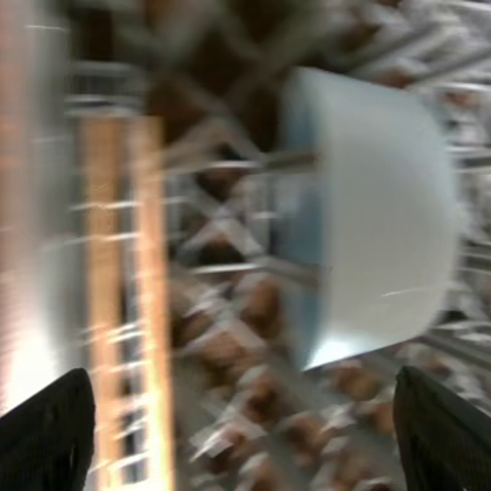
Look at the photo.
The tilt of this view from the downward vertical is 18°.
